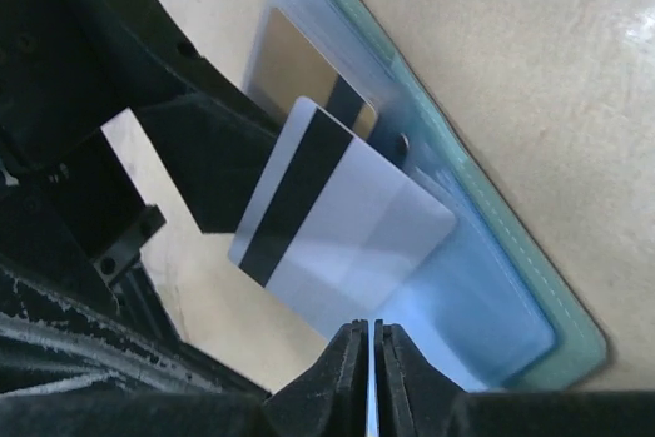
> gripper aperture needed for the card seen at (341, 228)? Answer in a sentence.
The estimated width of the card seen at (341, 228) is 0.053 metres.
